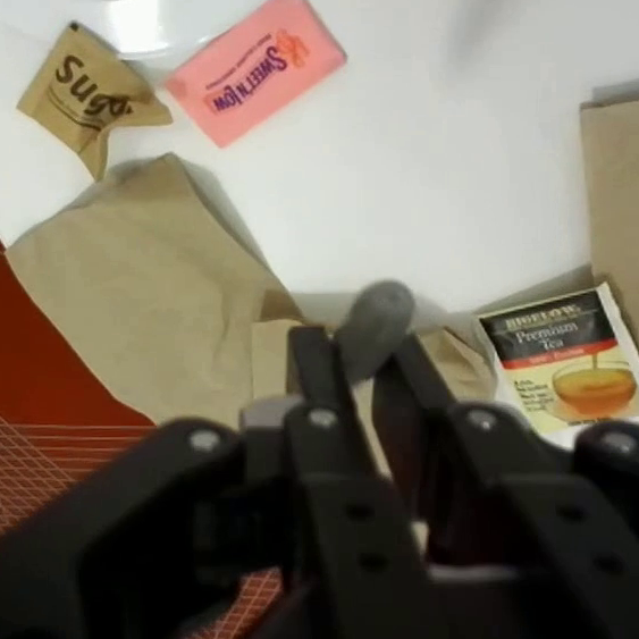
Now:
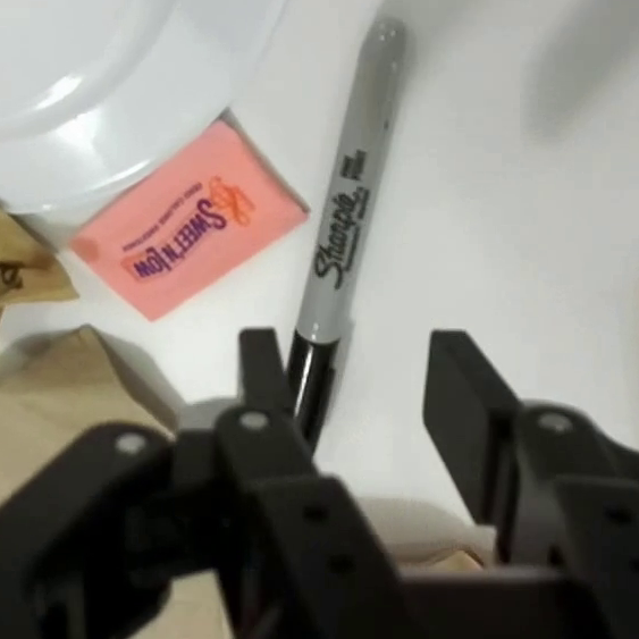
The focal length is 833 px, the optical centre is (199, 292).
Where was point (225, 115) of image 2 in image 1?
out of view
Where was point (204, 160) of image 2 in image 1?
[274, 16]
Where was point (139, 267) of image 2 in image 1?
[217, 102]
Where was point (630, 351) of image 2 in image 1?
[568, 163]
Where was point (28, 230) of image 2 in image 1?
[134, 73]
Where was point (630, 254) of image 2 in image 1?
[570, 88]
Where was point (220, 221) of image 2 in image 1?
[282, 64]
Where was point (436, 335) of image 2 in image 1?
moved
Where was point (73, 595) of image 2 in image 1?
on the gripper
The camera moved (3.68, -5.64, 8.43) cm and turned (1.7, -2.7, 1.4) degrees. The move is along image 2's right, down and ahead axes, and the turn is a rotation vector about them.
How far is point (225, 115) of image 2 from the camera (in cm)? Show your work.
Match in image 1: out of view, so can't triangulate
Depth: about 20.7 cm
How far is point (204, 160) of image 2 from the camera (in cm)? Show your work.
Match in image 1: (274, 16)
Lens distortion: small
Corrected for the turn = (274, 16) rotated by (-1.7, 2.7, -1.4) degrees = (306, 40)
Shift in y = 40 - 160 = -120 px
Pixels from centre = 40 - 292 = -252 px
Depth = (focal length * move down - pixels from centre * move ahead) / shift = (833 * (-5.64) - (-252) * 8.43) / (-120) = (-4698.12 - (-2124.36)) / (-120) = -2573.76 / (-120) = 21.4 cm
